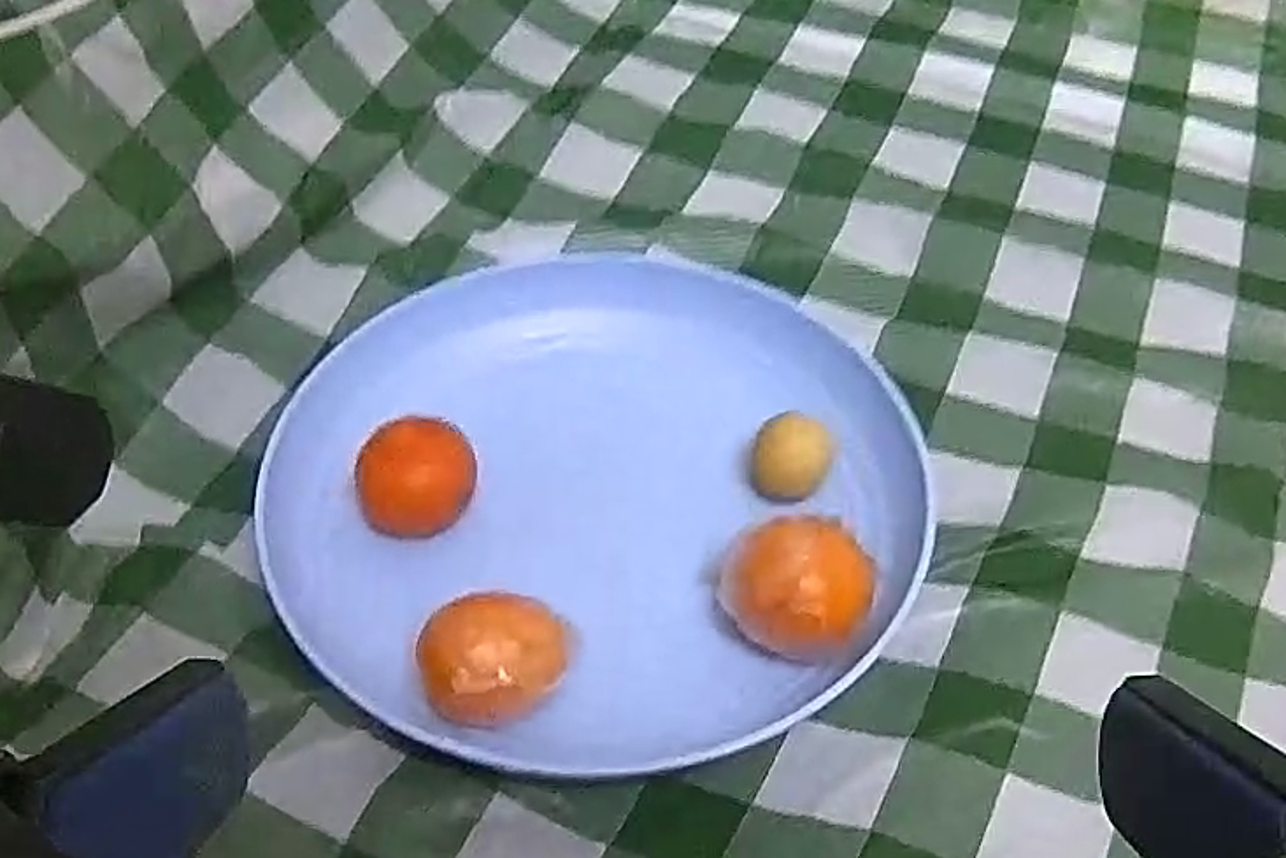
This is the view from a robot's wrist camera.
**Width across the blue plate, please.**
Something like 7.9 in.

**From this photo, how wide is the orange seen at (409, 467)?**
Around 1.4 in across.

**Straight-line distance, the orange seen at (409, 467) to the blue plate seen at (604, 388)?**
approx 3.1 in

